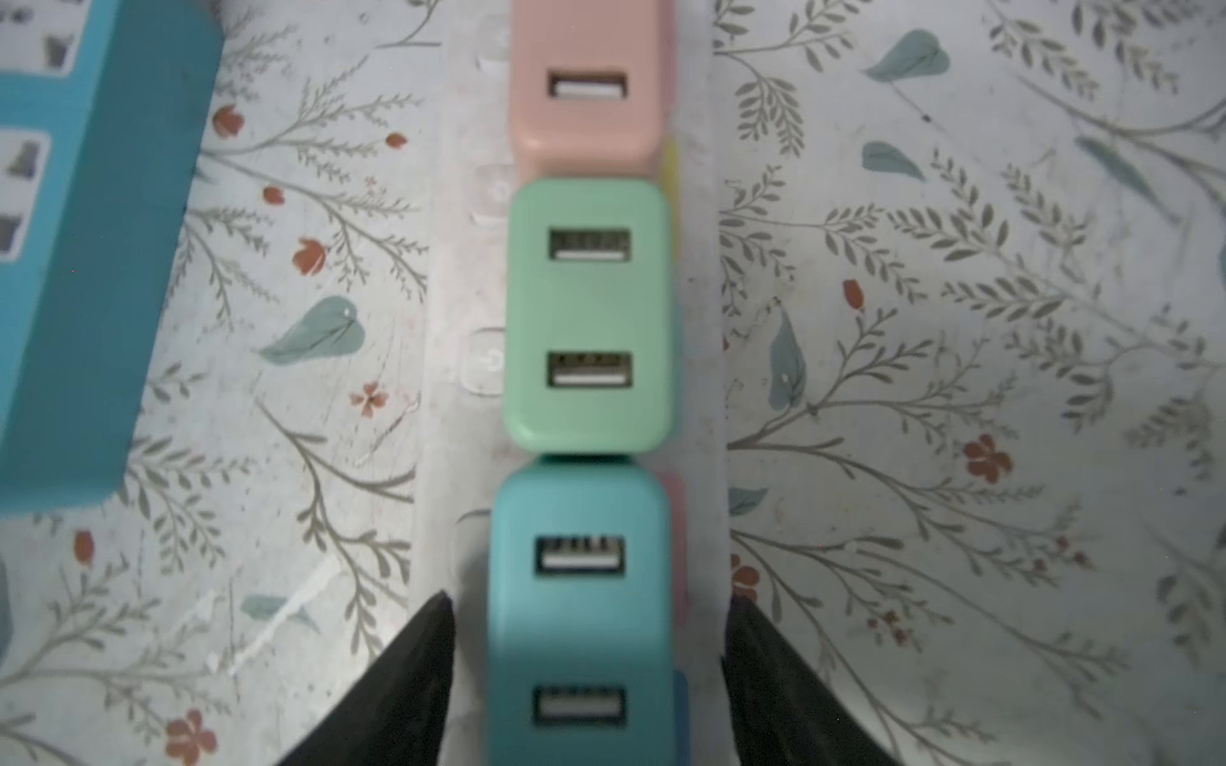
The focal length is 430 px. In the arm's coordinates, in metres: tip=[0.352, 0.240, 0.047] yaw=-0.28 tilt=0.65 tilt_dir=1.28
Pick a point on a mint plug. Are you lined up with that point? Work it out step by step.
Mint plug: at (588, 305)
Where the gripper would land, going straight down: (585, 618)
Offset right in the picture ≈ 0.000 m
Offset up in the picture ≈ 0.053 m
Picture right, in the arm's axes = (cos(yaw), sin(yaw)) = (cos(-0.28), sin(-0.28)) = (0.961, -0.276)
Picture up, in the arm's axes = (-sin(yaw), cos(yaw)) = (0.276, 0.961)
Move = offset right × picture right + offset up × picture up = 0.000 × (0.961, -0.276) + 0.053 × (0.276, 0.961) = (0.015, 0.051) m
Target = tip + move = (0.352, 0.240) + (0.015, 0.051) = (0.367, 0.291) m
Length of the move = √(0.015² + 0.051²) = 0.053 m
Lined up (within 0.02 m)? 0.053 ≥ 0.02, so no
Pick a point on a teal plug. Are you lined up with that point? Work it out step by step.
Teal plug: at (576, 505)
Where the gripper would land, going straight down: (585, 618)
Offset right in the picture ≈ -0.001 m
Offset up in the picture ≈ 0.026 m
Picture right, in the arm's axes = (cos(yaw), sin(yaw)) = (cos(-0.28), sin(-0.28)) = (0.961, -0.276)
Picture up, in the arm's axes = (-sin(yaw), cos(yaw)) = (0.276, 0.961)
Move = offset right × picture right + offset up × picture up = -0.001 × (0.961, -0.276) + 0.026 × (0.276, 0.961) = (0.006, 0.025) m
Target = tip + move = (0.352, 0.240) + (0.006, 0.025) = (0.358, 0.265) m
Length of the move = √(0.006² + 0.025²) = 0.026 m
Lined up (within 0.02 m)? 0.026 ≥ 0.02, so no
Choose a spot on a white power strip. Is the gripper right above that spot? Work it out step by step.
White power strip: at (465, 265)
Where the gripper would land, going straight down: (585, 618)
Offset right in the picture ≈ -0.031 m
Offset up in the picture ≈ 0.079 m
Picture right, in the arm's axes = (cos(yaw), sin(yaw)) = (cos(-0.28), sin(-0.28)) = (0.961, -0.276)
Picture up, in the arm's axes = (-sin(yaw), cos(yaw)) = (0.276, 0.961)
Move = offset right × picture right + offset up × picture up = -0.031 × (0.961, -0.276) + 0.079 × (0.276, 0.961) = (-0.008, 0.084) m
Target = tip + move = (0.352, 0.240) + (-0.008, 0.084) = (0.344, 0.324) m
Length of the move = √((-0.008)² + 0.084²) = 0.084 m
Lined up (within 0.02 m)? 0.084 ≥ 0.02, so no
